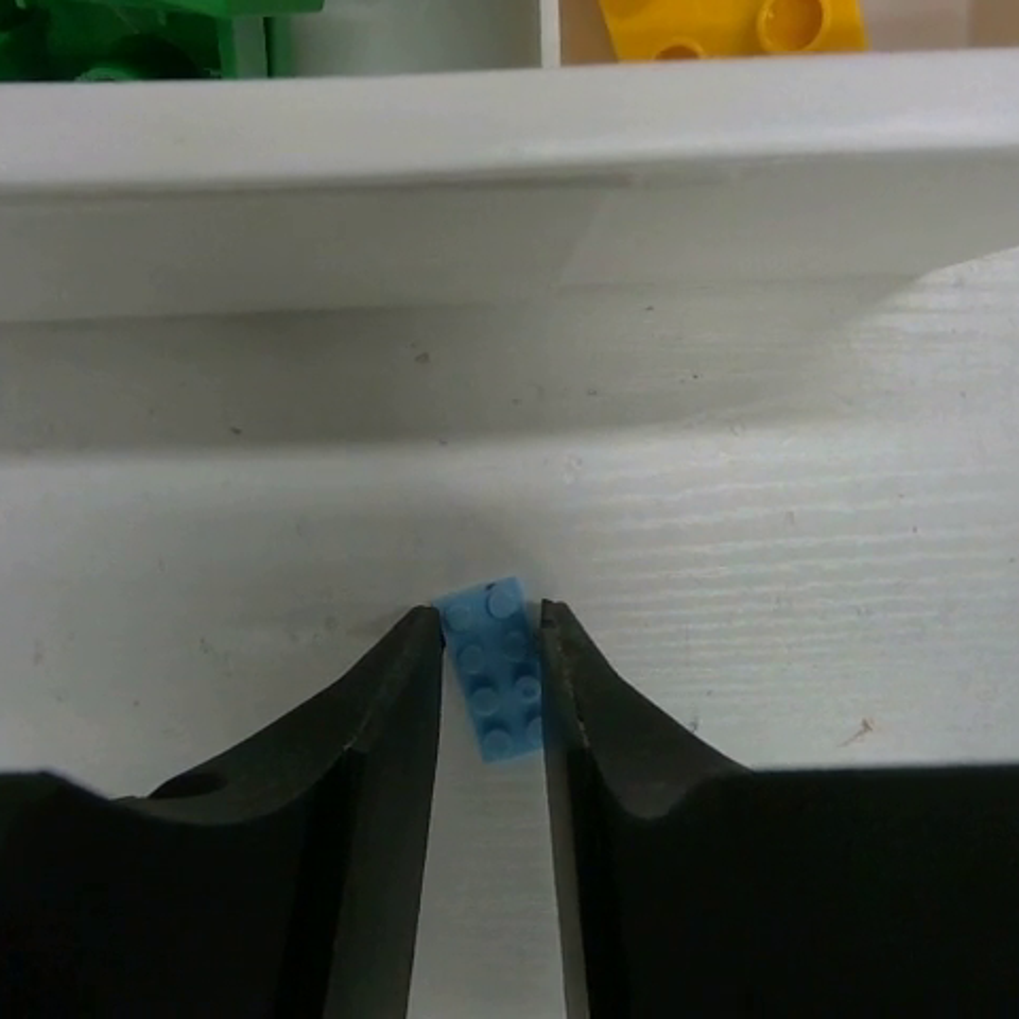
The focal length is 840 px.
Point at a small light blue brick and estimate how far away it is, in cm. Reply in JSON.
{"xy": [502, 669], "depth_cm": 15.1}
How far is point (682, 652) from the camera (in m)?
0.154
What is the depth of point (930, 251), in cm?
12.0
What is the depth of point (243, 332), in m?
0.149
